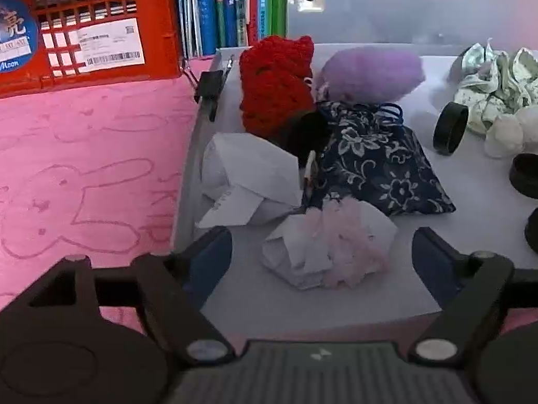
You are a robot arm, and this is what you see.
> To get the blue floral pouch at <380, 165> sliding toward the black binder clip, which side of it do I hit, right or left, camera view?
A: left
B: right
B
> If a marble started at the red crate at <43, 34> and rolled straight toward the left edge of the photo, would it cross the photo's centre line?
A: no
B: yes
A
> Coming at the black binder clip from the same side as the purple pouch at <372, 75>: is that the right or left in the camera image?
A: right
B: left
A
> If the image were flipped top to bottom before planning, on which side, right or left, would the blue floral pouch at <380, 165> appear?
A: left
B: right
B
